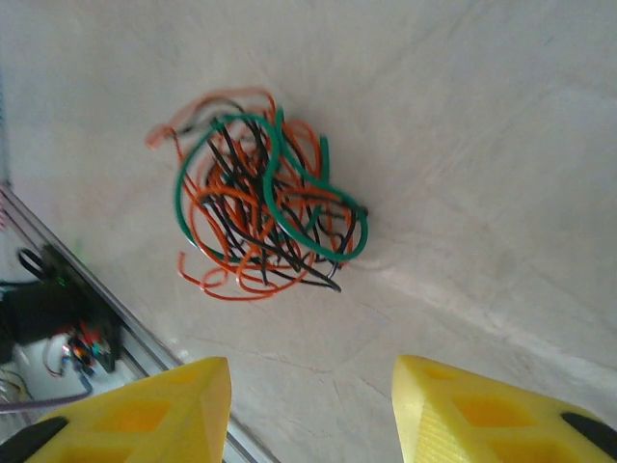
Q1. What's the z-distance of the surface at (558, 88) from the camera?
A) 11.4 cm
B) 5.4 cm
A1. A

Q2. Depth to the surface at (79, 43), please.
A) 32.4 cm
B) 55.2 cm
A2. A

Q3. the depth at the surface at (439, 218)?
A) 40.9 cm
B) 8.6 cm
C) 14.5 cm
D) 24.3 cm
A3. C

